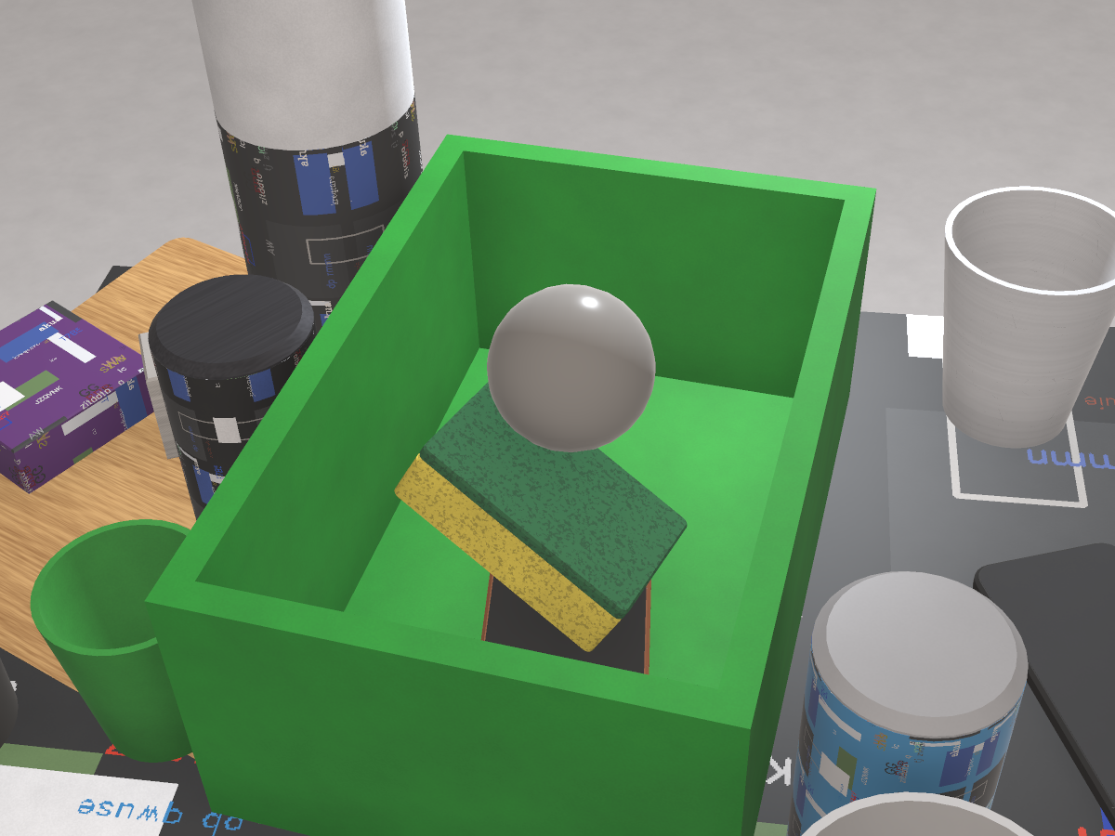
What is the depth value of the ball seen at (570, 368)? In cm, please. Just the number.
56.2
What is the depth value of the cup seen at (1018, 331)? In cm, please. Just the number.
65.0
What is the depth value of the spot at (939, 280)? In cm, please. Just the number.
216.8
